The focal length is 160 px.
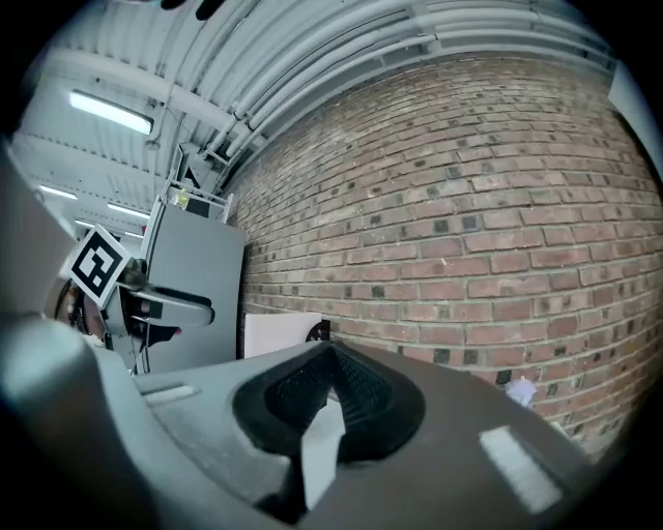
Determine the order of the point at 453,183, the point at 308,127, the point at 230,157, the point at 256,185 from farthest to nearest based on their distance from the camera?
1. the point at 230,157
2. the point at 256,185
3. the point at 308,127
4. the point at 453,183

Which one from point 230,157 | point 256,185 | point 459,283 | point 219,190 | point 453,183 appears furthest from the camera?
point 219,190

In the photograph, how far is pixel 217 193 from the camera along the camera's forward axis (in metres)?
1.901

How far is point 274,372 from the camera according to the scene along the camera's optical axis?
2.59 inches

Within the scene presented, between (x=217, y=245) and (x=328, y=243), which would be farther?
(x=217, y=245)

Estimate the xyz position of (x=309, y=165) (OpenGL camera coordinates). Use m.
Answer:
(-0.130, 0.552, -0.787)

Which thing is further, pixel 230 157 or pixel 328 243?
pixel 230 157

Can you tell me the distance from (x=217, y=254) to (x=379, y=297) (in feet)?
2.810

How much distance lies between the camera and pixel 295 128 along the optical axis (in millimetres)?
1030

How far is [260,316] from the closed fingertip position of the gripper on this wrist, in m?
0.301

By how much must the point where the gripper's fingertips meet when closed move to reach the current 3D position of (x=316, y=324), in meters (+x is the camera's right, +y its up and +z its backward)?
(-0.041, -0.129, -0.341)

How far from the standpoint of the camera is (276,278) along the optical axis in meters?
0.757

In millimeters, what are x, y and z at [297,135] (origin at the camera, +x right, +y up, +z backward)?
(-262, 974, -975)

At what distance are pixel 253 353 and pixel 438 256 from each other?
53.3 centimetres

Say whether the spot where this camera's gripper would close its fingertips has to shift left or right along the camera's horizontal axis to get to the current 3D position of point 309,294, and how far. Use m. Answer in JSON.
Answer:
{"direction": "left", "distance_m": 0.086}

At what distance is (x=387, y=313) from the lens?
1.422ft

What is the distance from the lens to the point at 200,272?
0.678 metres

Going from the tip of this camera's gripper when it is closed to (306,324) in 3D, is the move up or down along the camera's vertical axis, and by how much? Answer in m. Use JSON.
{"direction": "down", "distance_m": 0.125}

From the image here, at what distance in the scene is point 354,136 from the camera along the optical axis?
2.091 feet

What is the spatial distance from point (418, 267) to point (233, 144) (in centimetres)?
188.2

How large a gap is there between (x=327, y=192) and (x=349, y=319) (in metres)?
0.536

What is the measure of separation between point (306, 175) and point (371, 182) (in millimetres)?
417

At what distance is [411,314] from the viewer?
39.5cm

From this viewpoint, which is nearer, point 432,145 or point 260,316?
point 260,316

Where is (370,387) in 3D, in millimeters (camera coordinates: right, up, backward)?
(20, -64, -67)

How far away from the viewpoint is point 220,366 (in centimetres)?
6.1

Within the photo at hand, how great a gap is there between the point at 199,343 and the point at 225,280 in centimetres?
37.8
